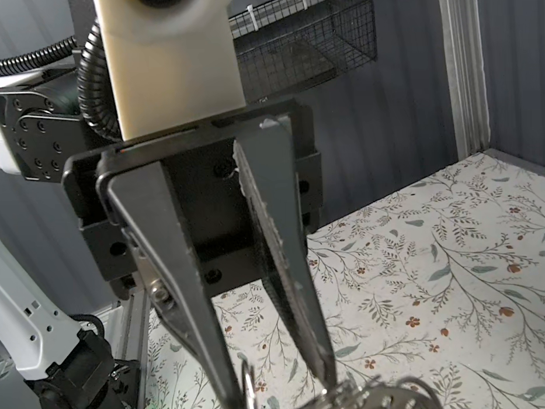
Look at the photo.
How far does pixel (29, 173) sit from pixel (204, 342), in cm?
22.4 cm
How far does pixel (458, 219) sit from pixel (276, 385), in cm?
38.3 cm
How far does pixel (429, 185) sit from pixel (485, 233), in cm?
17.7 cm
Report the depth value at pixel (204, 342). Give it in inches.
4.0 in
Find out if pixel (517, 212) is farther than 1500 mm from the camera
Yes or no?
no
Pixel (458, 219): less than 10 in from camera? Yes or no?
no
